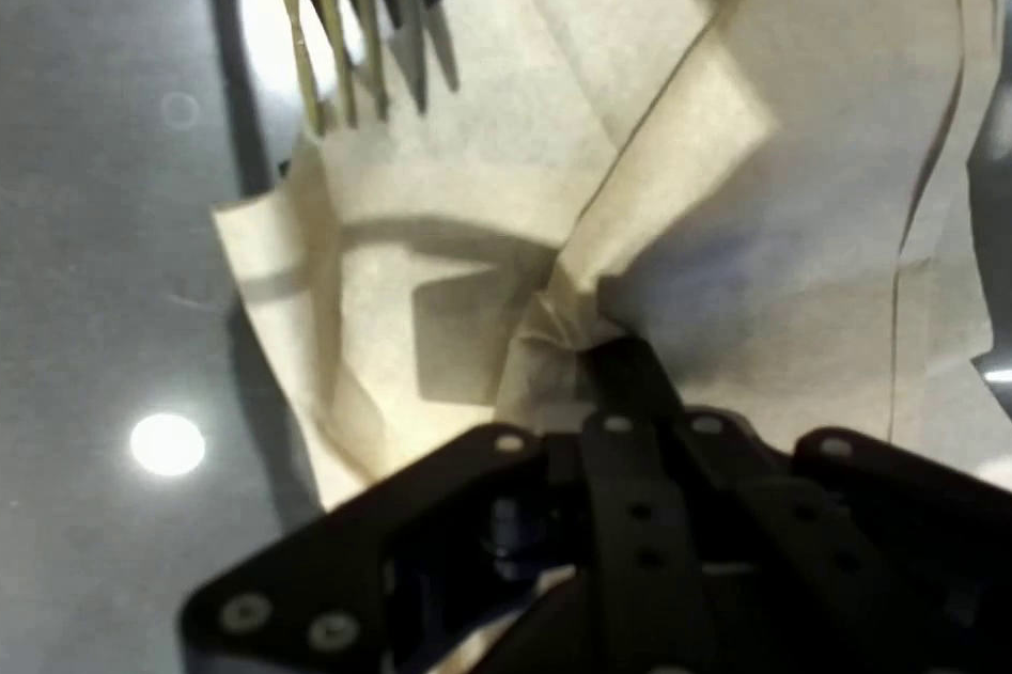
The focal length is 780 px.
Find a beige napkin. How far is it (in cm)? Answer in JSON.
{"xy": [676, 179], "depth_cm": 14.9}
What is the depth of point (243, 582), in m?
0.09
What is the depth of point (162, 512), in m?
0.19
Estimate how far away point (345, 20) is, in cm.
14.3
